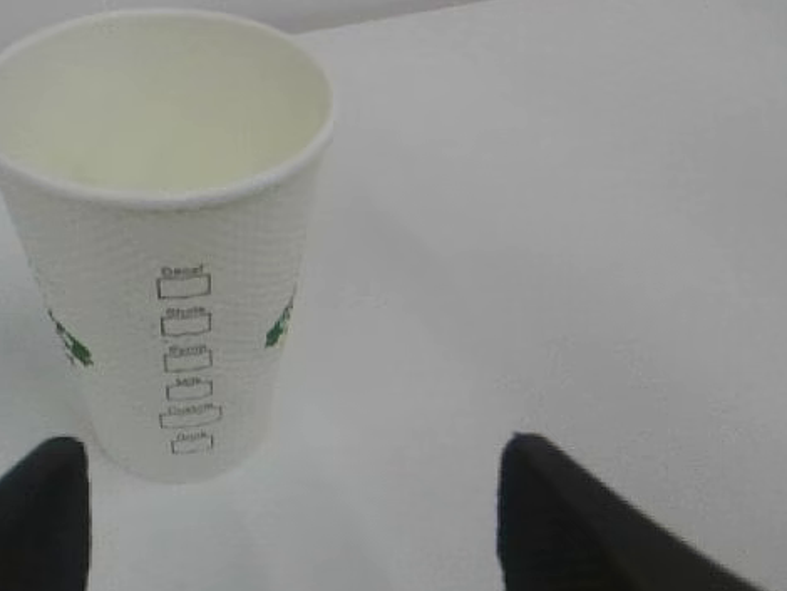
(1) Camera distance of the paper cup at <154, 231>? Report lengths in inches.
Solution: 6.7
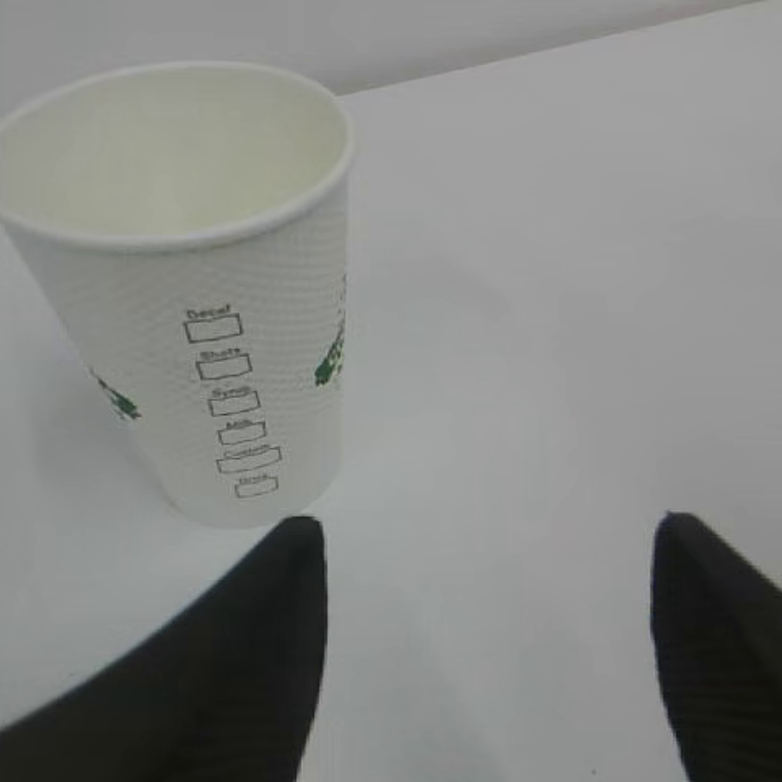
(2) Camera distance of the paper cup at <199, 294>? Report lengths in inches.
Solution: 6.9
